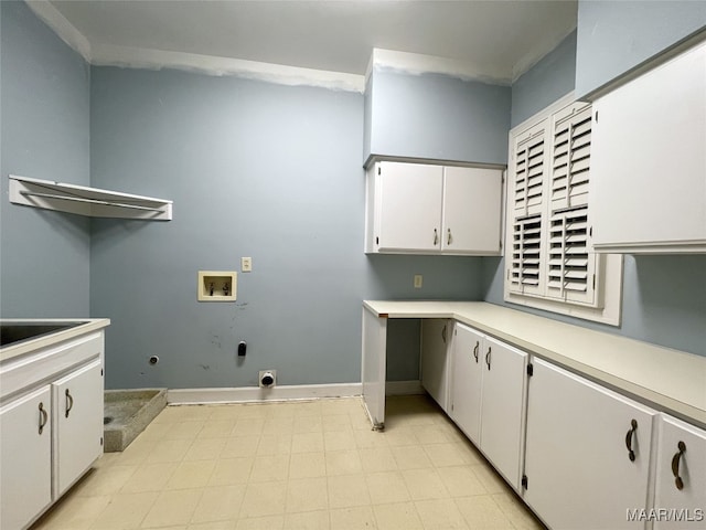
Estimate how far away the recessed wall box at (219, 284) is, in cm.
238.7
